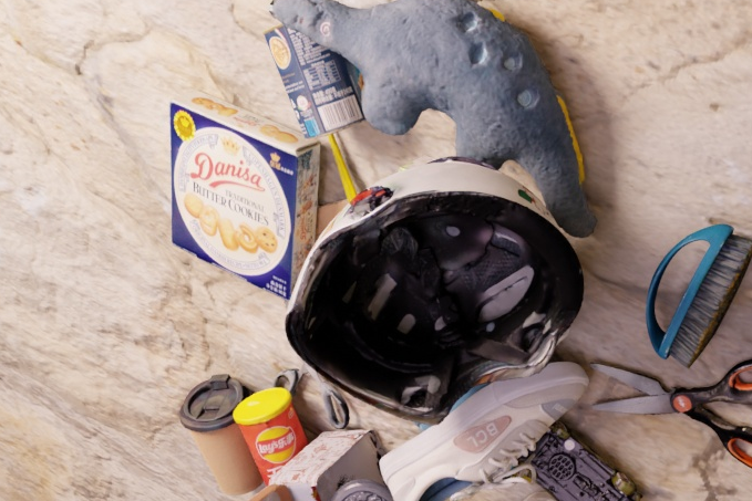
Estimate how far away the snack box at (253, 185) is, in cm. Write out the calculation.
Edges: (172, 101), (287, 298)
True size across the line of sight: about 24.9 cm
Size in pixels = sqrt((287 - 172)^2 + (298 - 101)^2) = 228 px
Focal length: about 1020 px
Distance from the camera = focal length * true size / size in pixels = 1020 * 24.9 / 228 = 111.4 cm
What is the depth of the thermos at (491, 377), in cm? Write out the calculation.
Edges: (414, 422), (554, 349)
True size across the line of sight: about 16.4 cm
Size in pixels = sqrt((554 - 414)^2 + (422 - 349)^2) = 158 px
Distance from the camera = focal length * true size / size in pixels = 1020 * 16.4 / 158 = 105.9 cm
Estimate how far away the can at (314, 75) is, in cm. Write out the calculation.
Edges: (285, 26), (327, 133)
True size across the line of sight: about 11.1 cm
Size in pixels = sqrt((327 - 285)^2 + (133 - 26)^2) = 115 px
Distance from the camera = focal length * true size / size in pixels = 1020 * 11.1 / 115 = 98.5 cm
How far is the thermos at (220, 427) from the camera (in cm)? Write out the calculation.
Edges: (214, 375), (231, 495)
True size across the line of sight: about 15.4 cm
Size in pixels = sqrt((231 - 214)^2 + (495 - 375)^2) = 121 px
Distance from the camera = focal length * true size / size in pixels = 1020 * 15.4 / 121 = 129.8 cm
